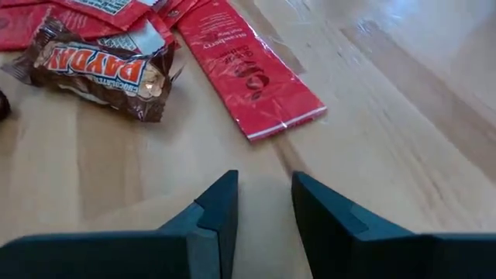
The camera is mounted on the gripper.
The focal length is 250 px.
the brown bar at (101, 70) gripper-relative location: 8.0 centimetres left, then 4.4 centimetres up, then 2.9 centimetres forward
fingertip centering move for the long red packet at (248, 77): 1.0 centimetres left, then 3.7 centimetres up
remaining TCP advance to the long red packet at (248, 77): 5.4 centimetres
